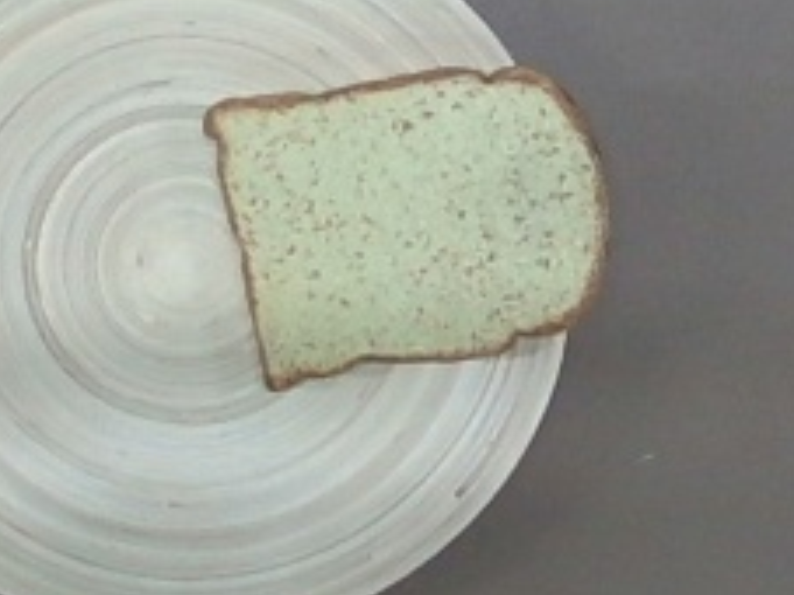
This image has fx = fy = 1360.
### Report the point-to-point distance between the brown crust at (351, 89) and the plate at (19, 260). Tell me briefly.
Just about 152 mm.

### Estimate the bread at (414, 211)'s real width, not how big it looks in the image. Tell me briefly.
About 140 mm.

